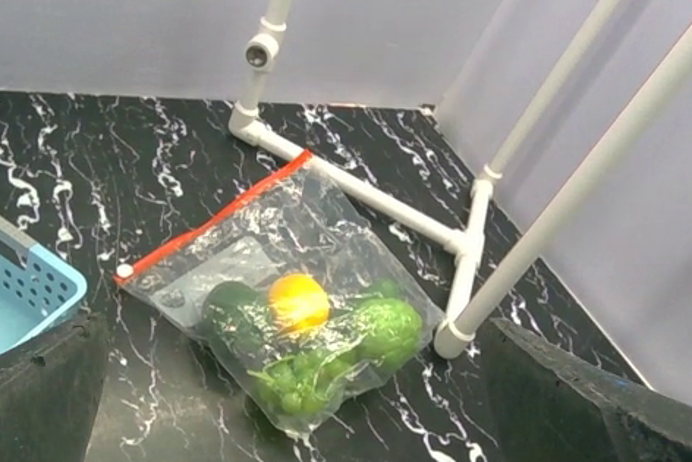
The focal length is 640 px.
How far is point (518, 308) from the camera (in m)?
0.86
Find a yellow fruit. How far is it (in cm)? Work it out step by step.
Location: (296, 294)
Edge pixels: (272, 310), (325, 294)
Size in pixels = √((325 − 272)² + (310 − 294)²) = 55 px
Physical size ≈ 5.9 cm
Depth = focal length × physical size ÷ size in pixels = 640 × 5.9 ÷ 55 = 68.7 cm
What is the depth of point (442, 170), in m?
1.04
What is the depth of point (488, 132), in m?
1.10
